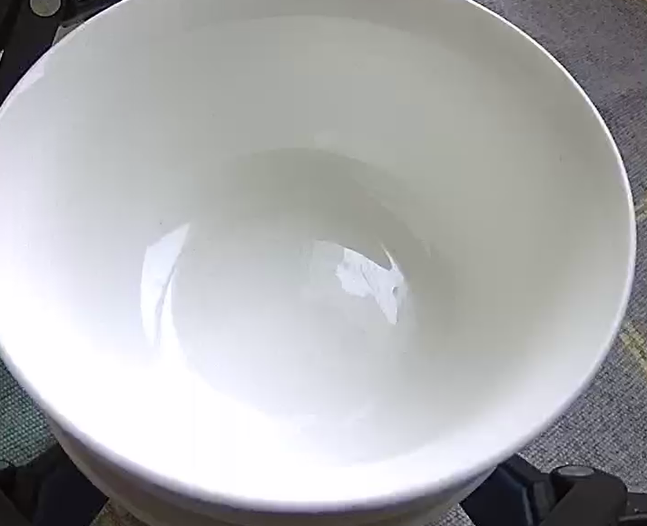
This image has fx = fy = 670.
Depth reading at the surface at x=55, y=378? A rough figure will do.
roughly 8 cm
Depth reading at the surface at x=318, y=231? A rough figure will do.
roughly 14 cm
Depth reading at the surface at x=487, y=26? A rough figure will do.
roughly 12 cm
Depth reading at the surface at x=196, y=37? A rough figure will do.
roughly 12 cm
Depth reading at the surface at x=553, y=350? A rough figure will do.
roughly 10 cm
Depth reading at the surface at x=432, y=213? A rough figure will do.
roughly 13 cm
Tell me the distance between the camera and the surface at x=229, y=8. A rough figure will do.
roughly 12 cm
